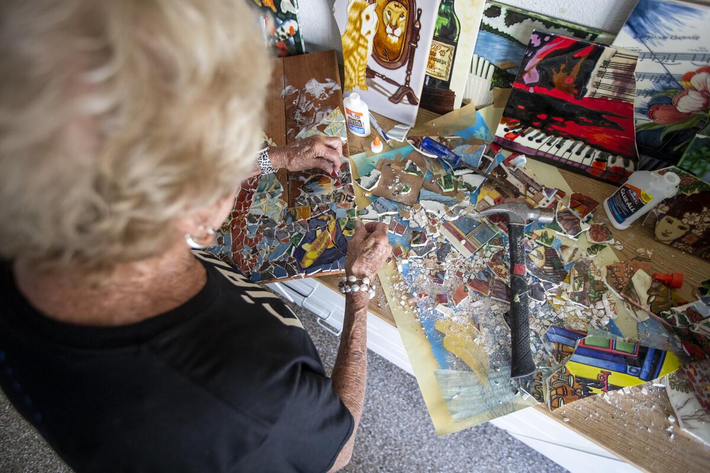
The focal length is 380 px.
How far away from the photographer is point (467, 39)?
1.07m

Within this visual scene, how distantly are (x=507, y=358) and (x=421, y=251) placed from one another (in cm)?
36

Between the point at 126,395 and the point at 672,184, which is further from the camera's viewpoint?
the point at 672,184

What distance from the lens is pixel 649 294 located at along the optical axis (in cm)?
101

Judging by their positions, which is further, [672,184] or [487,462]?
[487,462]

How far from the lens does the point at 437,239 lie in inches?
44.4

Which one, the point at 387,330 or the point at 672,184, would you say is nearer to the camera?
the point at 672,184

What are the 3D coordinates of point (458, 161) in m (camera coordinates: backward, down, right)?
(-1.21, -0.24, 0.33)

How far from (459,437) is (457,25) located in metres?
1.64

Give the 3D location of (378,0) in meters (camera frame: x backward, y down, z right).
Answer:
(-1.10, -0.68, 0.07)

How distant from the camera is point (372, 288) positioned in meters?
1.04

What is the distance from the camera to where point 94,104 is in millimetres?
370

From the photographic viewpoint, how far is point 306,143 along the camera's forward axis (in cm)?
117

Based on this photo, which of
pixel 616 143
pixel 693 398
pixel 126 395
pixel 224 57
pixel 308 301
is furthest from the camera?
pixel 308 301

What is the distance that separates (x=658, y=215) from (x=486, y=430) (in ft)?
3.89

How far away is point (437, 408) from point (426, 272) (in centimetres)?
36

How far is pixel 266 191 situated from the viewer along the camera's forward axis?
1214 millimetres

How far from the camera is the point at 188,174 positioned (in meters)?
0.46

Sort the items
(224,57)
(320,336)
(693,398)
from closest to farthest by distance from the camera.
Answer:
1. (224,57)
2. (693,398)
3. (320,336)

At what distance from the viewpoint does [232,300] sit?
0.67 m

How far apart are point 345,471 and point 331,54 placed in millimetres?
1735

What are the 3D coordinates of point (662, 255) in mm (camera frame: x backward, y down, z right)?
(-1045, 51, 842)

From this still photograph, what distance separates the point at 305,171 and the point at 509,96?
2.19 ft
